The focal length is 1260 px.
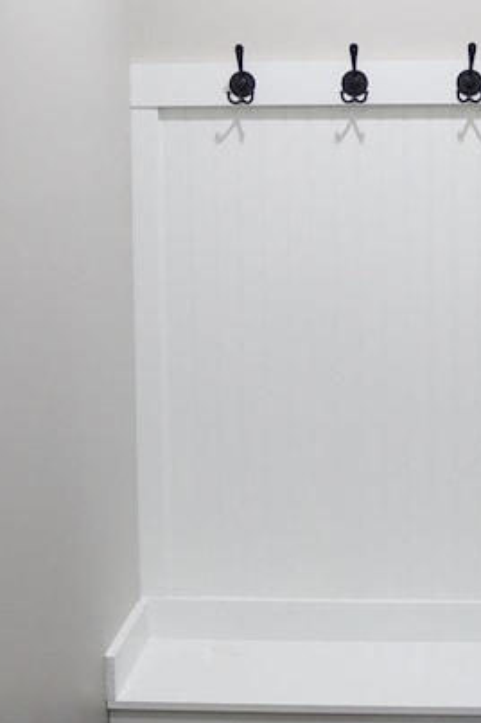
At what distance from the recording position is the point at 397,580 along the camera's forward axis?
8.89 feet

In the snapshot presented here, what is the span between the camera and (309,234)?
2652 mm

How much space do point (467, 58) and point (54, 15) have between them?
926mm

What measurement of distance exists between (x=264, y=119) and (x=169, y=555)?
96 cm

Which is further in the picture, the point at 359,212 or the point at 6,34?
the point at 359,212

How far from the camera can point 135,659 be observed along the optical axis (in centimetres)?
262

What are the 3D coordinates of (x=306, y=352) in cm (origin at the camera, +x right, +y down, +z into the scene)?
(14, -2, 268)

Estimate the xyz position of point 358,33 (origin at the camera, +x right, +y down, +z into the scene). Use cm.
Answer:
(24, -68, 259)

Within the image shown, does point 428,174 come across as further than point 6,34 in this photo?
Yes

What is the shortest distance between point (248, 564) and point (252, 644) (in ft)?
0.56

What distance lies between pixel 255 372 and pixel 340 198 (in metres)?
0.41

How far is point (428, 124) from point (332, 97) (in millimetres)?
206

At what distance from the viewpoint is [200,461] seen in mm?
2727

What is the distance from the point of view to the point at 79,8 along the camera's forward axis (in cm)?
220

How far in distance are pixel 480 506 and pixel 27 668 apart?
1.13 metres

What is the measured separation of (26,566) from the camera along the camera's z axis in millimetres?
1894

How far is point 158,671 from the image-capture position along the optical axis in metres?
2.59

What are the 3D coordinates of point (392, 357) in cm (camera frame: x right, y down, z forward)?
(32, -1, 266)

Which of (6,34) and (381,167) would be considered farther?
(381,167)

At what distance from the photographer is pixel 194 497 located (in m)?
2.74

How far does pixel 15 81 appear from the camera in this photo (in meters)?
1.84
